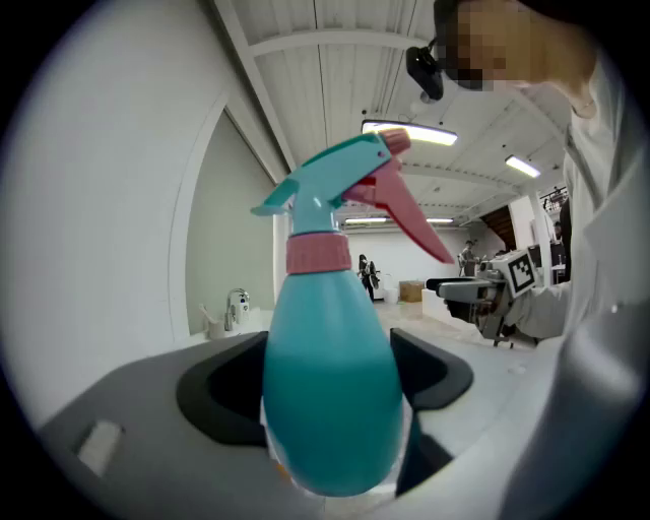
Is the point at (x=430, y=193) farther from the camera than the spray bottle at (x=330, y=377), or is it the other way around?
the point at (x=430, y=193)
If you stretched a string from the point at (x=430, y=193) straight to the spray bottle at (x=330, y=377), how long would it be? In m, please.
4.149 meters
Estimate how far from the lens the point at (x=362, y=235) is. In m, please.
4.842 meters
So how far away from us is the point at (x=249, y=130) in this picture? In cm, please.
117.7 centimeters
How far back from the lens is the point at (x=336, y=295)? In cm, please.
6.8 centimeters
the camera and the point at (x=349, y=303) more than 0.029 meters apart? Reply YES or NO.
YES
